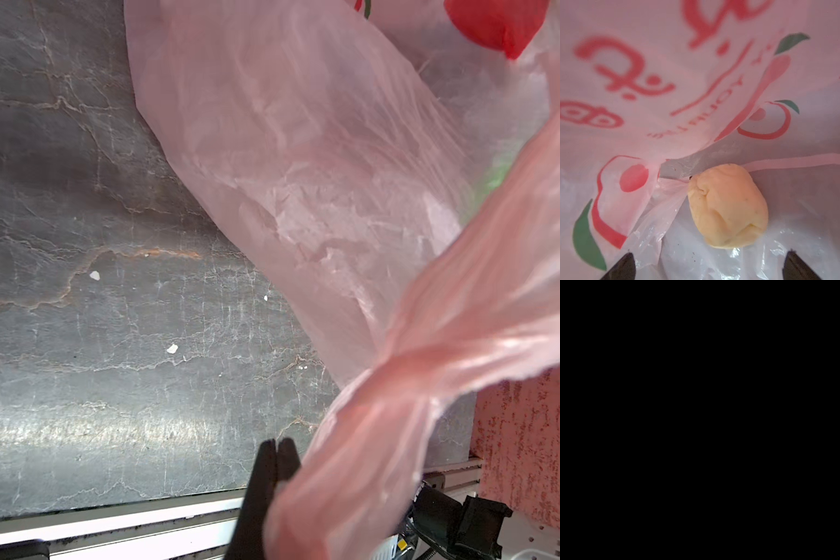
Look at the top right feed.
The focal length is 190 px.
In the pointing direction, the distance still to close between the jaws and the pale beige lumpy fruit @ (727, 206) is 0.063 m.
